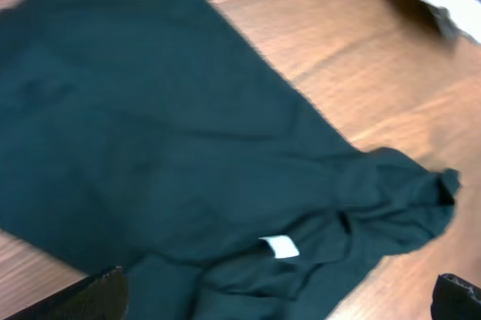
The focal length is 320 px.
To be level with the small white label, the gripper must still advance 21.0 cm.
To reach the black cloth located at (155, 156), the hand has to go left.
Projected onto the approach axis, the distance from the fingertips to the black cloth comes to 23.9 cm.
